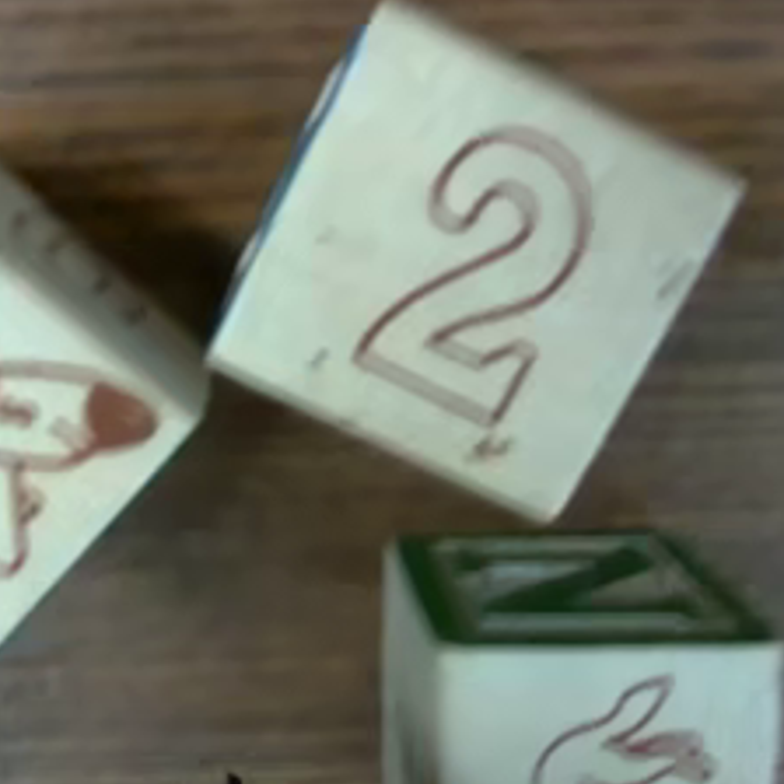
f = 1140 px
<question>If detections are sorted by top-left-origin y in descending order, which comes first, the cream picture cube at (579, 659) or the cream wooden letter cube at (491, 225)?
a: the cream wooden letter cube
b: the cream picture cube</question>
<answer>b</answer>
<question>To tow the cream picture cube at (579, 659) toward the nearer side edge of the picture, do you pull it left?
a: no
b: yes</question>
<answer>a</answer>
